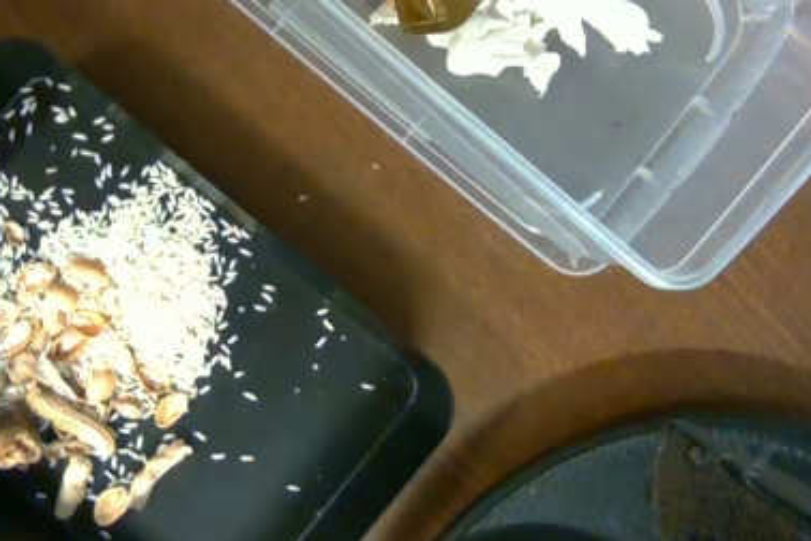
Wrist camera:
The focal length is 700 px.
[INFO] forward distance from the fingertips along the gripper's pointing direction to the brown-gold wrapper at pixel x=434, y=7: 251 mm
[INFO] approach-axis distance from fingertips to the shallow black tray at pixel x=234, y=537: 168 mm
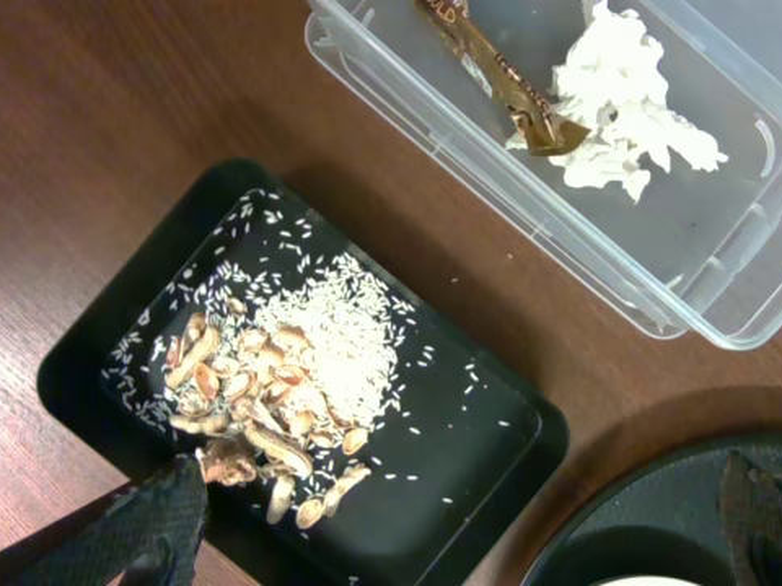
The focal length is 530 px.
[INFO] forward distance from the fingertips along the gripper's pointing direction to the black tray at pixel x=403, y=537: 169 mm
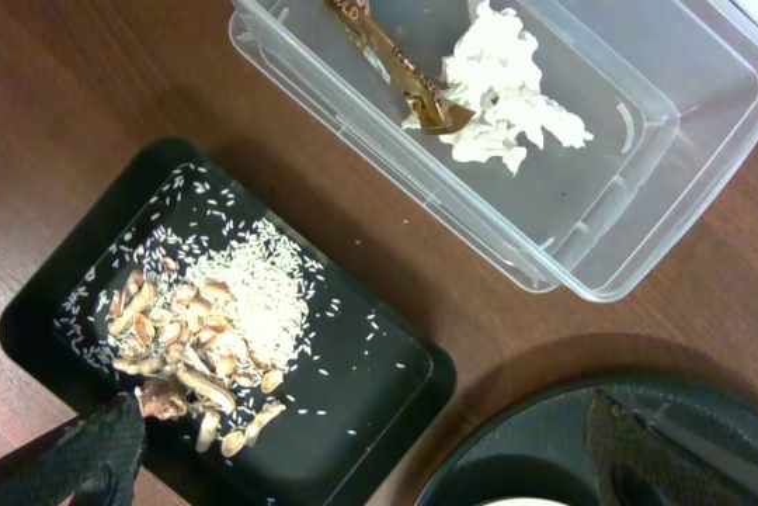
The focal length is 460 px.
[INFO] forward distance from the fingertips along the gripper's pointing direction to the shallow black tray at pixel x=313, y=464: 168 mm
